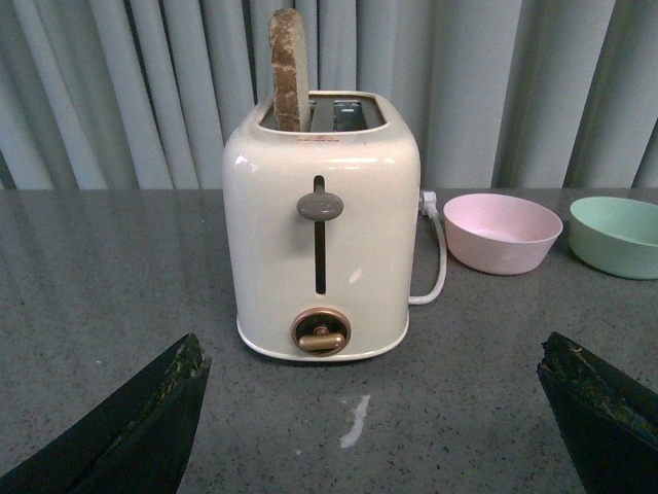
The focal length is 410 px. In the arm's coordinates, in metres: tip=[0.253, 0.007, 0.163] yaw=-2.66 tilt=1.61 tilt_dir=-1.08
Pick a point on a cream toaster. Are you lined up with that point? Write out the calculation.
Cream toaster: at (321, 201)
Going straight down, the gripper lands: below the picture
Error right in the picture: about -0.013 m
Error up in the picture: about 0.115 m
Picture right, in the arm's axes = (cos(yaw), sin(yaw)) = (cos(-2.66), sin(-2.66)) = (-0.886, -0.463)
Picture up, in the arm's axes = (-sin(yaw), cos(yaw)) = (0.463, -0.886)
Move = error right * picture right + error up * picture up = -0.013 * (-0.886, -0.463) + 0.115 * (0.463, -0.886) = (0.065, -0.096) m
Target = tip + move = (0.253, 0.007) + (0.065, -0.096) = (0.318, -0.089) m
Length of the move = sqrt(0.065^2 + (-0.096)^2) = 0.116 m
Lined up (within 0.02 m)? 0.116 >= 0.02, so no
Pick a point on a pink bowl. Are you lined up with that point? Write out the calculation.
Pink bowl: at (508, 247)
Going straight down, the gripper lands: below the picture
Error right in the picture: about 0.160 m
Error up in the picture: about 0.261 m
Picture right, in the arm's axes = (cos(yaw), sin(yaw)) = (cos(-2.66), sin(-2.66)) = (-0.886, -0.463)
Picture up, in the arm's axes = (-sin(yaw), cos(yaw)) = (0.463, -0.886)
Move = error right * picture right + error up * picture up = 0.160 * (-0.886, -0.463) + 0.261 * (0.463, -0.886) = (-0.021, -0.305) m
Target = tip + move = (0.253, 0.007) + (-0.021, -0.305) = (0.232, -0.298) m
Length of the move = sqrt((-0.021)^2 + (-0.305)^2) = 0.306 m
Lined up (within 0.02 m)? 0.306 >= 0.02, so no
